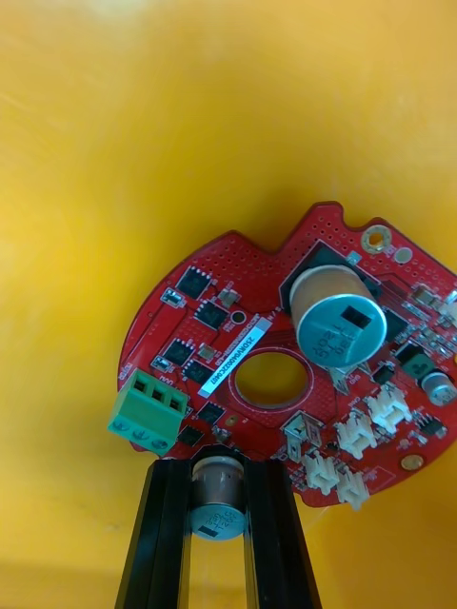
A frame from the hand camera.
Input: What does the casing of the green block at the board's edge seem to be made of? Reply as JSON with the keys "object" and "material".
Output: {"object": "green block", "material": "plastic"}
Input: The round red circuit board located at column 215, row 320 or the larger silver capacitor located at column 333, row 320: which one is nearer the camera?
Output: the larger silver capacitor
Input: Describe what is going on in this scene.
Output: A red, roughly round circuit board with a hole in it lies on a plain yellow surface. It carries cylindrical capacitors, a green terminal block, white connectors and many small chips. Two dark gripper fingers reach in from the bottom, on either side of one of the cylindrical parts.
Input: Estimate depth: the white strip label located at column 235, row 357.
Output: 9.3 cm
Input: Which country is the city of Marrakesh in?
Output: Marrakesh is in Morocco.
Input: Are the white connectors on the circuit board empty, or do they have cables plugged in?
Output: The white connectors are empty, with no cables plugged in.
